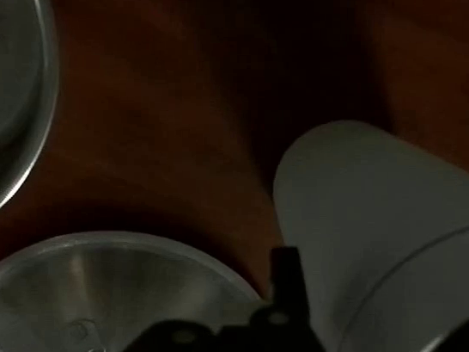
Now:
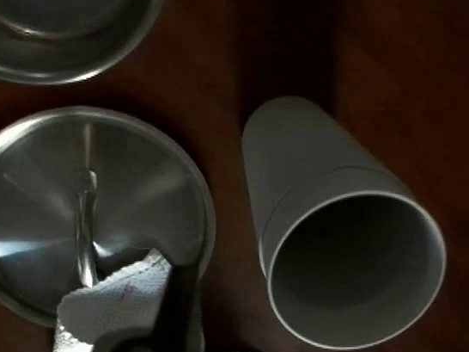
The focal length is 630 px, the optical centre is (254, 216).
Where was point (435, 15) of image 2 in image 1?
out of view
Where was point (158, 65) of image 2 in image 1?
[125, 150]
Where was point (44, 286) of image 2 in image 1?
out of view
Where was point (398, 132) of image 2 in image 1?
out of view
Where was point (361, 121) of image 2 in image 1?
[438, 123]
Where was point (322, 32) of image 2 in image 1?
[337, 19]
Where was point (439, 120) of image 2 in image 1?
out of view
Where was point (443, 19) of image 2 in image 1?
out of view
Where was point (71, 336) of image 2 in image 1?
out of view
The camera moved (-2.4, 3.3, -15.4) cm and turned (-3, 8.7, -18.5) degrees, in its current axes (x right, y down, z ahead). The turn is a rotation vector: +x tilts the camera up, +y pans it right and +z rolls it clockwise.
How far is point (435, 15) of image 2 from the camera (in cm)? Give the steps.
Same point in image 1: out of view, so can't triangulate
Estimated depth ≈ 46.2 cm
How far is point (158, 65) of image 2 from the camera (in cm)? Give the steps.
Same point in image 1: (125, 150)
Lens distortion: small
Without the rotation = (125, 150) rotated by (3, -8.7, 18.5) degrees = (56, 58)
Shift in x = 56 - 158 = -102 px
Pixels from centre = 56 - 254 = -198 px
Depth = (focal length × move right - pixels from centre × move ahead) / shift = (630 × (-2.4) - (-198) × (-15.4)) / (-102) = (-1512 - 3049.2) / (-102) = -4561.2 / (-102) = 44.7 cm
